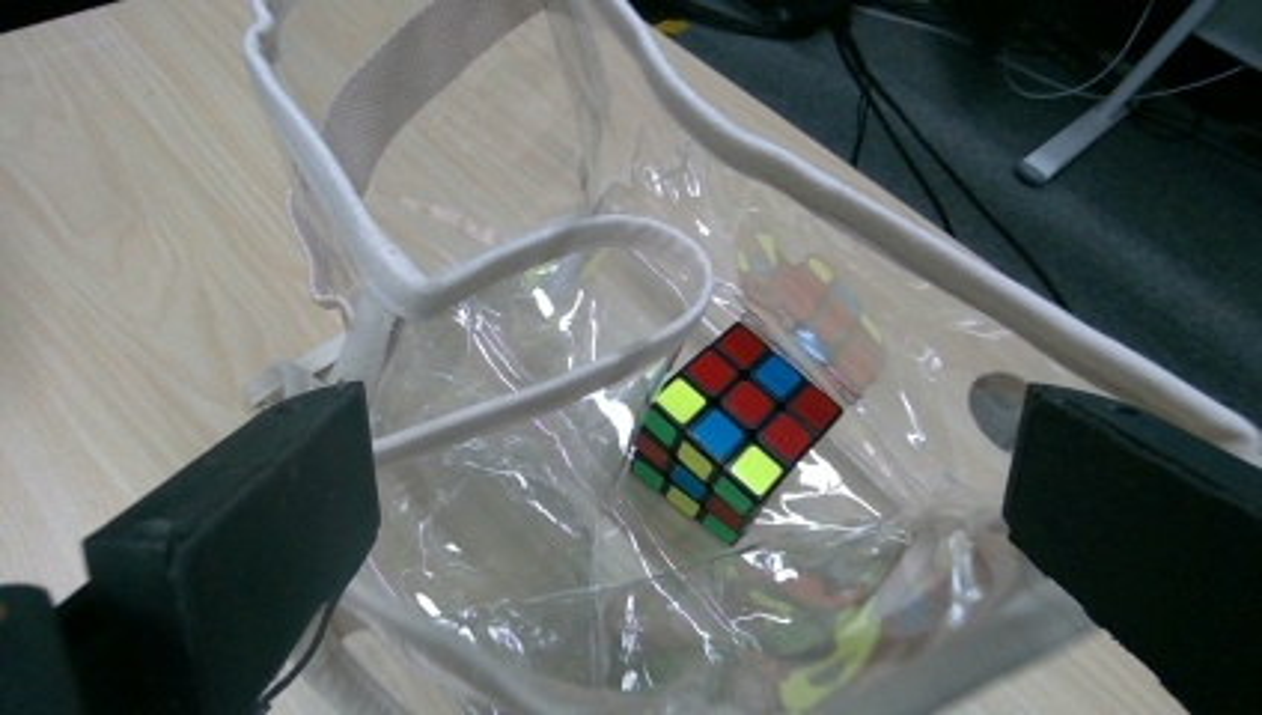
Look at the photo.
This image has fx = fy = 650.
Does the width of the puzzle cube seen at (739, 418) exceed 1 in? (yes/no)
Yes

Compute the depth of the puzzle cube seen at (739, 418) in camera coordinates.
Looks like 24.0 cm.

